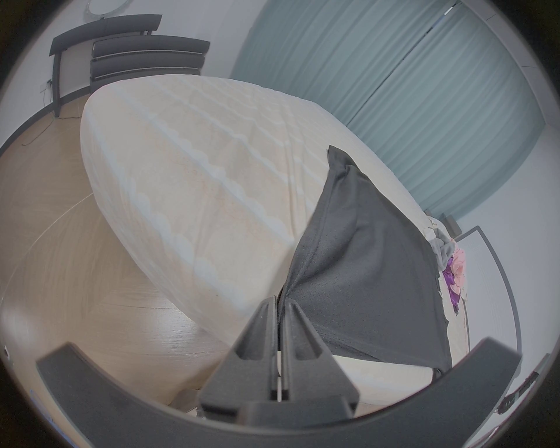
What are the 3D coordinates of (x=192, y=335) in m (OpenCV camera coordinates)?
(-0.264, 0.341, 0.361)

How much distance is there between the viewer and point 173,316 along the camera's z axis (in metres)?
0.36

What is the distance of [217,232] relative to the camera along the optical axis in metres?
0.12

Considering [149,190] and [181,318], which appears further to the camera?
[181,318]

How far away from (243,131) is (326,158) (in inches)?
8.11

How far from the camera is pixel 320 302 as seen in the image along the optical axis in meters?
0.13

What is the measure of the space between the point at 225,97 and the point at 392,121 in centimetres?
160.4

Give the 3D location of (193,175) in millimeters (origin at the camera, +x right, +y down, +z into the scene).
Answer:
(-84, -48, 135)

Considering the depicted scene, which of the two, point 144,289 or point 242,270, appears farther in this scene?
point 144,289

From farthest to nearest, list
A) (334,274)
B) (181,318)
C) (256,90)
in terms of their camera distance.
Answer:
(256,90) > (181,318) > (334,274)

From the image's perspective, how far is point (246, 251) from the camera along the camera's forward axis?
0.13 metres

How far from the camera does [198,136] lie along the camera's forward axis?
0.537ft

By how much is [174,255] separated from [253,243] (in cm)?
6.9

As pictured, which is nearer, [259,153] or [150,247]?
[150,247]

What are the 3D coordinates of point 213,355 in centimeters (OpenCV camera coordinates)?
(-19.5, 39.8, 34.6)

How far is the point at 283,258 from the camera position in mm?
139

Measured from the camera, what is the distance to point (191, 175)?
0.13 meters

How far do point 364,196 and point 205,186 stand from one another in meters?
0.30

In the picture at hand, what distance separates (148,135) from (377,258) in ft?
1.13

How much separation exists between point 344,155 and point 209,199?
36.6 centimetres

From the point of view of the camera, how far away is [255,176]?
17.6 centimetres

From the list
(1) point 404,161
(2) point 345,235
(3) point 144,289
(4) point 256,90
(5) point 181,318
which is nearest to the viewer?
(2) point 345,235

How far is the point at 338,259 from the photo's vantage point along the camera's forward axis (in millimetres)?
166
